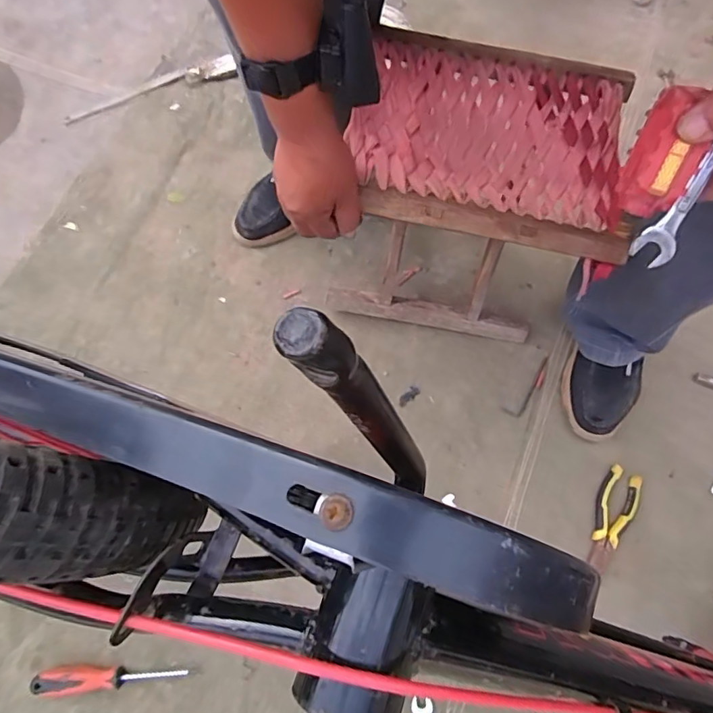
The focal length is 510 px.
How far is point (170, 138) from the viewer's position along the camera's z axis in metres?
0.962

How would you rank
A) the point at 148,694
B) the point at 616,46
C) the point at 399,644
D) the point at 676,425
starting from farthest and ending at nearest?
the point at 616,46 > the point at 676,425 > the point at 148,694 > the point at 399,644

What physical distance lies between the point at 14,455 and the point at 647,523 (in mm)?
770

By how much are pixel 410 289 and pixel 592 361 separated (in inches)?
11.86

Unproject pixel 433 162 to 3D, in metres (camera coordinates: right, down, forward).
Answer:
(0.084, -0.212, 0.553)

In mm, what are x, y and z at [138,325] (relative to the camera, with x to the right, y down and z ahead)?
(-353, -50, 825)

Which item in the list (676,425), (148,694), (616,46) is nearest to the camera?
(148,694)

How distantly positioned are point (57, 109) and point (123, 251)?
14.18 inches

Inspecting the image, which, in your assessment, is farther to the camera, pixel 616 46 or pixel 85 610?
pixel 616 46

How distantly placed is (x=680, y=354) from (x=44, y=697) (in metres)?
1.014

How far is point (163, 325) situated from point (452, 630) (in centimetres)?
72.6

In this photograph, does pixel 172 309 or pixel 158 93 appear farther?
pixel 158 93

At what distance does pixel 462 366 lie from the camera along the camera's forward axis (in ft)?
2.583

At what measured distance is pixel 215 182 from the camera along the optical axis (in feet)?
2.946

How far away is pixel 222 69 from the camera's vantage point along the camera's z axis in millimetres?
975

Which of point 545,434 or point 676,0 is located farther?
point 676,0

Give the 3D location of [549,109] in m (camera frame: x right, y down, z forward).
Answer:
(0.217, -0.277, 0.567)

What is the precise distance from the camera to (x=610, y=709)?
24.4 centimetres

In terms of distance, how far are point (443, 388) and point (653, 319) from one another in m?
0.301

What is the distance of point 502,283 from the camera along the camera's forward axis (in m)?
0.816

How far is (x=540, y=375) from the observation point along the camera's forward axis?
0.788m

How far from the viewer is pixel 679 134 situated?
0.984ft

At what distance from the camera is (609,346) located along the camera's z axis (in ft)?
2.367
